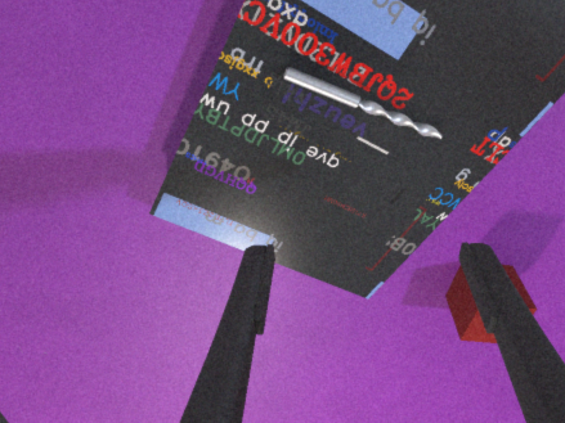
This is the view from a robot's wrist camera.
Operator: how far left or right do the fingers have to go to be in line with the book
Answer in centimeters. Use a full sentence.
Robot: The lateral offset of the book from the gripper fingertips is 1.5 centimetres to the right.
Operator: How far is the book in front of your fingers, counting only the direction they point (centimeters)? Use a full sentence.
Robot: The approach depth from the fingertips to the book is about 6.1 centimetres.
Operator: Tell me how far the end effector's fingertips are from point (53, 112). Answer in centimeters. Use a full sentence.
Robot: Measured from the fingertips, point (53, 112) is 15.5 centimetres away.
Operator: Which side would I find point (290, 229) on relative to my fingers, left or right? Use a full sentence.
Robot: In the photo, point (290, 229) is found to the left of the gripper.
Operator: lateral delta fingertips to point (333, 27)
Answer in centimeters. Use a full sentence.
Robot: The left/right gap between the gripper fingers and point (333, 27) measures 1.0 centimetres to the left.
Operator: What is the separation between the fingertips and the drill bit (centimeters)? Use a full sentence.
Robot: Measured at the fingertips, my distance to the drill bit is 6.2 centimetres.
